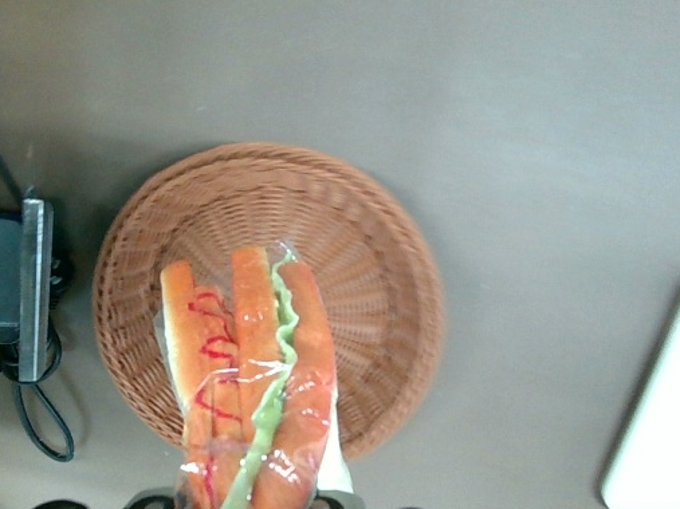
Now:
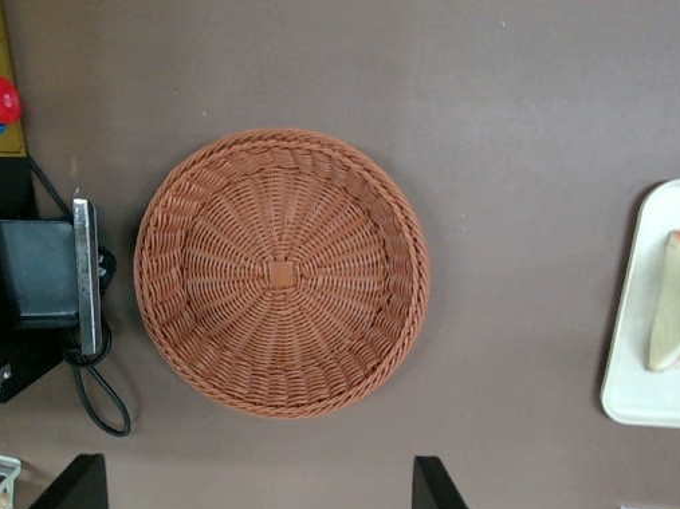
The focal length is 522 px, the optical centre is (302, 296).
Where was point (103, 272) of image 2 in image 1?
[57, 281]
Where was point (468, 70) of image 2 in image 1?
[522, 104]
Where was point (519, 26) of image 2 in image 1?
[591, 61]
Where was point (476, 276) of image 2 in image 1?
[490, 340]
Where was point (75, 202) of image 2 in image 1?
[27, 203]
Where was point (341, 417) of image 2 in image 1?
hidden
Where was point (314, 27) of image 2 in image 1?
[347, 24]
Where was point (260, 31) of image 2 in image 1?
[281, 19]
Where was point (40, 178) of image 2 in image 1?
out of view
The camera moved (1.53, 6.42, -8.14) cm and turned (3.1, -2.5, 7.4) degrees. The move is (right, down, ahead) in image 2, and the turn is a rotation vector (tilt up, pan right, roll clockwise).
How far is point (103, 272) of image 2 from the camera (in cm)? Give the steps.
Match in image 1: (57, 281)
Lens distortion: small
Without the rotation = (57, 281) rotated by (-3.1, 2.5, -7.4) degrees = (86, 339)
Disparity in y = 339 − 272 = 67 px
Pixels from centre = 339 − 296 = 43 px
Depth = (focal length × move down − pixels from centre × move ahead) / disparity = (522 × 6.42 − 43 × (-8.14)) / 67 = (3351.24 − (-350.02)) / 67 = 3701.26 / 67 = 55.2 cm
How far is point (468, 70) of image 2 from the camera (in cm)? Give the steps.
Match in image 1: (522, 104)
Lens distortion: small
Without the rotation = (522, 104) rotated by (-3.1, 2.5, -7.4) degrees = (520, 104)
Disparity in x = 520 − 468 = 52 px
Pixels from centre = 520 − 302 = 218 px
Depth = (focal length × move right − pixels from centre × move ahead) / disparity = (522 × 1.53 − 218 × (-8.14)) / 52 = (798.66 − (-1774.52)) / 52 = 2573.18 / 52 = 49.5 cm
